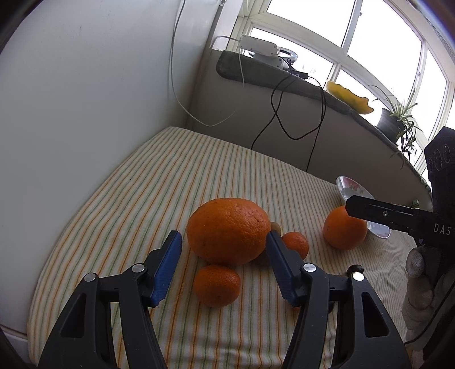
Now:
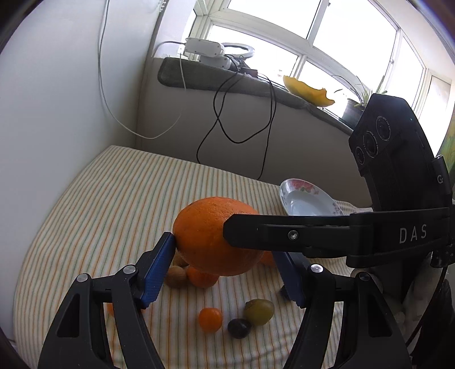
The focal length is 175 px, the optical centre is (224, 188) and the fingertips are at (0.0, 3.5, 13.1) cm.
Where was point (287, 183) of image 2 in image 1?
[341, 179]
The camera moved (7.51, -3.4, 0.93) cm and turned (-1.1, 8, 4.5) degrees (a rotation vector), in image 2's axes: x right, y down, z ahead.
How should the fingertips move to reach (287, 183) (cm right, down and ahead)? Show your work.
In image 1: (341, 179)
Lens distortion: too large to triangulate
Depth by eye ≈ 34.2 cm
Right of the camera ≈ 13.0 cm
Down from the camera ≈ -1.1 cm
Offset = (right, down, depth) - fingertips = (13.0, -1.1, 34.2) - (0.0, 3.5, 13.1) = (13.0, -4.6, 21.1) cm
Between the fingers? no
